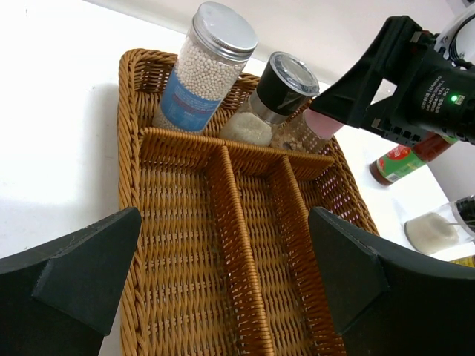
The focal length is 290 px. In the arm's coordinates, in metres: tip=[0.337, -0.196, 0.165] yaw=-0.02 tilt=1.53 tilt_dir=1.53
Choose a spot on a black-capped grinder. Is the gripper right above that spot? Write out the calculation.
Black-capped grinder: pixel (271, 93)
Where the gripper would land: (150, 289)
Offset right in the picture ≈ 0.063 m
Offset up in the picture ≈ 0.174 m
Picture right, in the arm's axes = (cos(yaw), sin(yaw)) = (cos(-0.02), sin(-0.02)) = (1.000, -0.020)
Picture up, in the arm's axes = (-sin(yaw), cos(yaw)) = (0.020, 1.000)
Move = offset right * picture right + offset up * picture up = 0.063 * (1.000, -0.020) + 0.174 * (0.020, 1.000) = (0.066, 0.173) m
Target = tip + move = (0.337, -0.196) + (0.066, 0.173) = (0.403, -0.023) m
Distance to move = sqrt(0.066^2 + 0.173^2) = 0.185 m
Lined up (within 0.02 m)? 0.185 >= 0.02, so no
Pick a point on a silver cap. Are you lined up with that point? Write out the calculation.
Silver cap: pixel (225, 30)
Where the gripper would land: (150, 289)
Offset right in the picture ≈ -0.007 m, ignoring height (the point only appears right of the landing spot because of the viewpoint)
Offset up in the picture ≈ 0.169 m
Picture right, in the arm's axes = (cos(yaw), sin(yaw)) = (cos(-0.02), sin(-0.02)) = (1.000, -0.020)
Picture up, in the arm's axes = (-sin(yaw), cos(yaw)) = (0.020, 1.000)
Move = offset right * picture right + offset up * picture up = -0.007 * (1.000, -0.020) + 0.169 * (0.020, 1.000) = (-0.004, 0.169) m
Target = tip + move = (0.337, -0.196) + (-0.004, 0.169) = (0.333, -0.027) m
Distance to move = sqrt((-0.004)^2 + 0.169^2) = 0.169 m
Lined up (within 0.02 m)? 0.169 >= 0.02, so no
